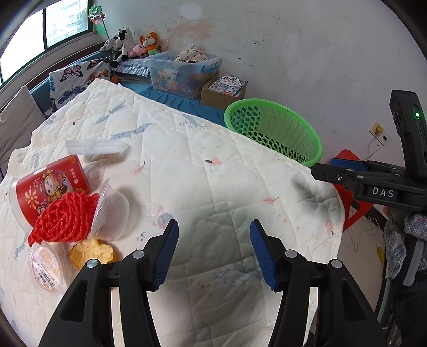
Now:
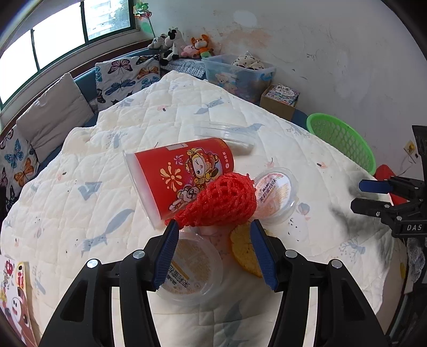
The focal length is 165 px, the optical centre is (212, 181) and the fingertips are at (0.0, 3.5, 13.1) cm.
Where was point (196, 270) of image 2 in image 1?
[57, 274]
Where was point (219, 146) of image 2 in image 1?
[69, 163]
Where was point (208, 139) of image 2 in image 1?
[64, 158]
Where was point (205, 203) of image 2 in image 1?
[40, 226]
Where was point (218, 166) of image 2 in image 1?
[66, 183]
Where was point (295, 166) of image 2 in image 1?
[171, 167]
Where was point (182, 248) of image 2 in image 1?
[45, 255]
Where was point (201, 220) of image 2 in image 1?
[44, 238]
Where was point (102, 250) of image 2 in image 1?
[23, 255]
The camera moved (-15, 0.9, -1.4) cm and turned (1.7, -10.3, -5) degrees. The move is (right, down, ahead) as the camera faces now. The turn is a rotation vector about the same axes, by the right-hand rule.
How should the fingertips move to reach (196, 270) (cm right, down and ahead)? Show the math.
Same point in image 1: (57, 274)
Lens distortion: too large to triangulate
Depth by eye ≈ 14.0 cm
Right of the camera ≈ -1.5 cm
Down from the camera ≈ 8.5 cm
Offset = (right, down, depth) − fingertips = (-1.5, 8.5, 14.0) − (0.0, 3.5, 13.1) = (-1.5, 5.0, 0.9) cm
Between the fingers? no
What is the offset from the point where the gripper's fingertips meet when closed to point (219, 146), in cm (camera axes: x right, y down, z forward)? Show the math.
Same point in image 1: (69, 163)
Lens distortion: too large to triangulate
Depth by eye ≈ 18.5 cm
Right of the camera = (x − centre x) × depth / focal length = (219 − 212) × 18.5 / 165 = 0.8 cm
Down from the camera = (y − centre y) × depth / focal length = (146 − 181) × 18.5 / 165 = -3.9 cm
Offset = (right, down, depth) − fingertips = (0.8, -3.9, 18.5) − (0.0, 3.5, 13.1) = (0.8, -7.4, 5.4) cm
Between the fingers? no
